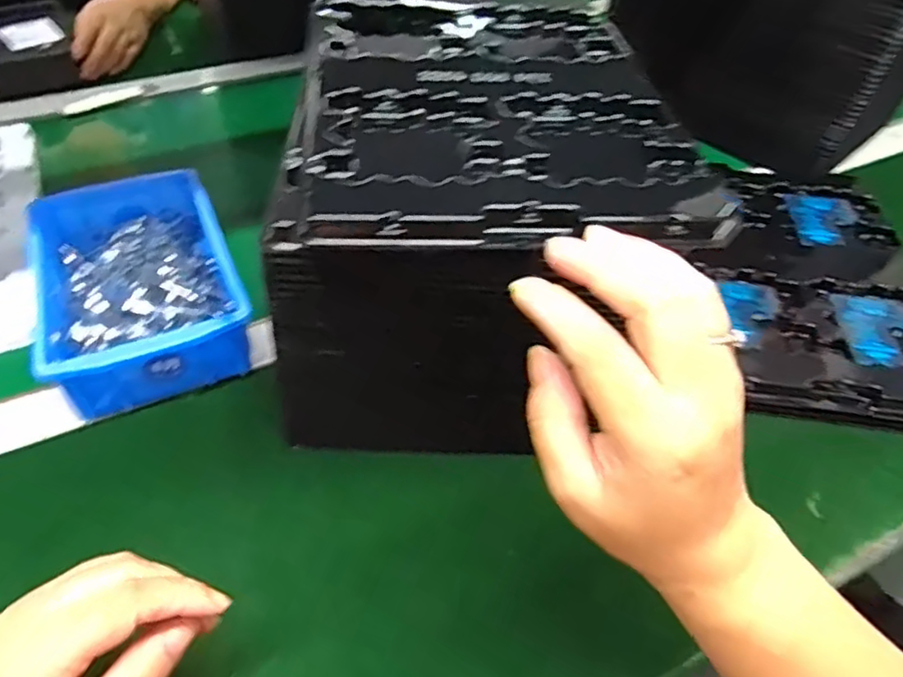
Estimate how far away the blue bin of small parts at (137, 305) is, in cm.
46.7
